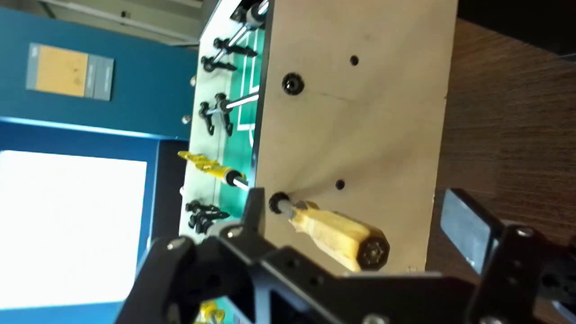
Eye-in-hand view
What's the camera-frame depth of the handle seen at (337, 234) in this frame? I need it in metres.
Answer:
0.254
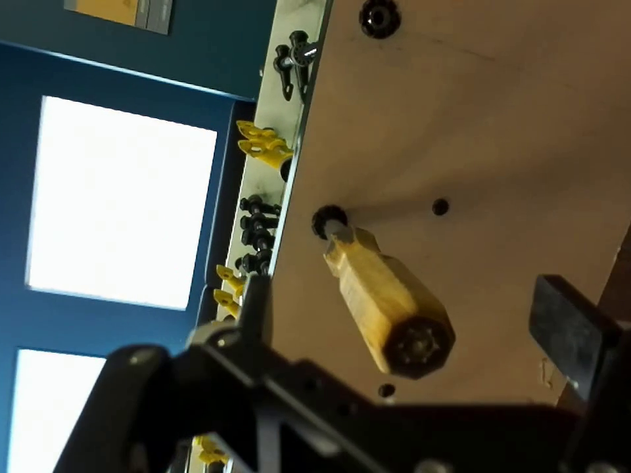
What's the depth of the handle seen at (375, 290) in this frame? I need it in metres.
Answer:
0.211
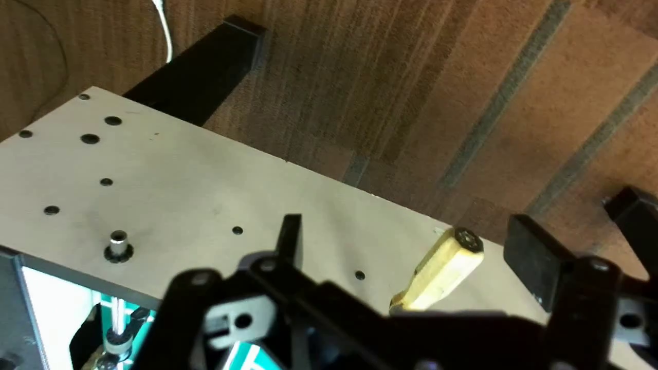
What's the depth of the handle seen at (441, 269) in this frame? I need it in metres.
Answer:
0.326
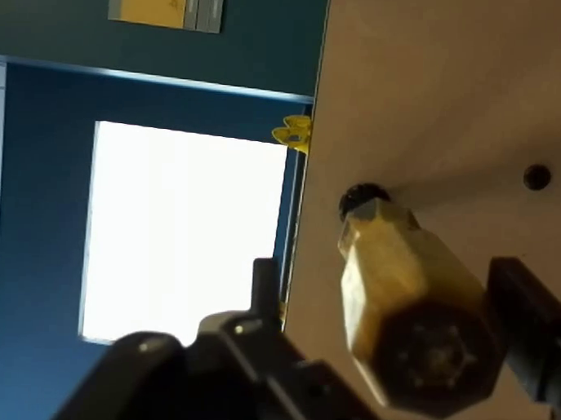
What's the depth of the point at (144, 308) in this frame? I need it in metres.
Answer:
2.998
